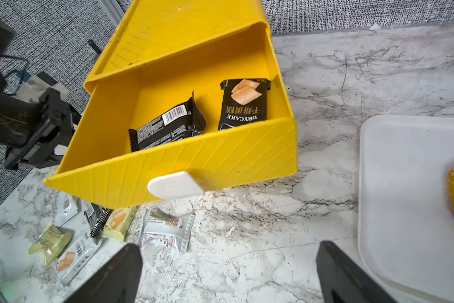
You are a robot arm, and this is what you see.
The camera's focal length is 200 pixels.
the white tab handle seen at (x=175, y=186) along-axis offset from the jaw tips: 0.054m.
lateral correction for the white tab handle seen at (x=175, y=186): Left 0.039m.
